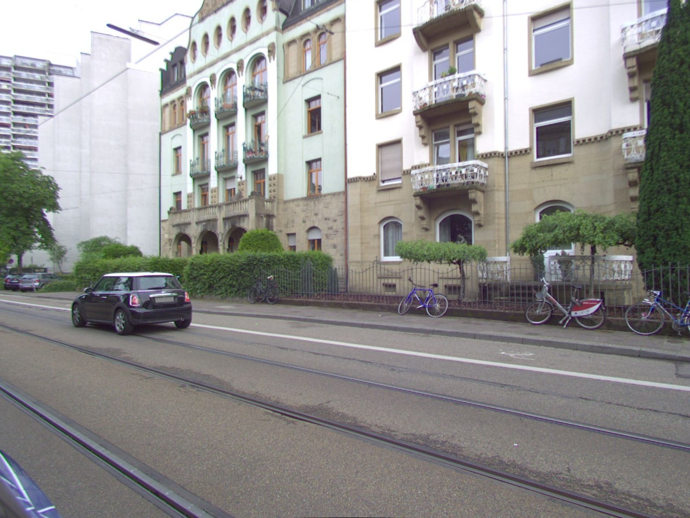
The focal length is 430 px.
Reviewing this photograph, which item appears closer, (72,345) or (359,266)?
(72,345)

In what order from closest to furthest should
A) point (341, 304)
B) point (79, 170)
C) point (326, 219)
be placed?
point (341, 304) < point (326, 219) < point (79, 170)

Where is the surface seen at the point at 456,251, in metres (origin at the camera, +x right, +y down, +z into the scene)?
(3.58, -0.23, 13.66)

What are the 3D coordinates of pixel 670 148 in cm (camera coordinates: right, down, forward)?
(700, -231, 913)

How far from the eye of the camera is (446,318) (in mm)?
11328

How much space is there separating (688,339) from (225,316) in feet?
39.3

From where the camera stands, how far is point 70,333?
33.4ft

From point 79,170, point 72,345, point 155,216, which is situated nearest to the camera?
point 72,345

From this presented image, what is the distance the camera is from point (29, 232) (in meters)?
39.4

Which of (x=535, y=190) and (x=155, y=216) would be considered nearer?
(x=535, y=190)

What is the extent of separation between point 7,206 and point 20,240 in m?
3.07

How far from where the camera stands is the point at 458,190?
671 inches

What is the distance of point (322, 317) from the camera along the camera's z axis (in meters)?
12.3

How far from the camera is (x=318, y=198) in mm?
23593

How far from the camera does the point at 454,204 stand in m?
18.0

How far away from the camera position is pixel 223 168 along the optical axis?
28285 millimetres

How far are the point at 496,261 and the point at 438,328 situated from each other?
317 inches

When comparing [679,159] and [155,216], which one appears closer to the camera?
[679,159]

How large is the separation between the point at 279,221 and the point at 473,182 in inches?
475

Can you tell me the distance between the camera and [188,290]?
966cm

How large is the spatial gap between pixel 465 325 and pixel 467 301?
165 inches

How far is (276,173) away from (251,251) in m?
7.76

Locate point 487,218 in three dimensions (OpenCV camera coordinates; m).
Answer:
(5.71, -1.58, 17.09)
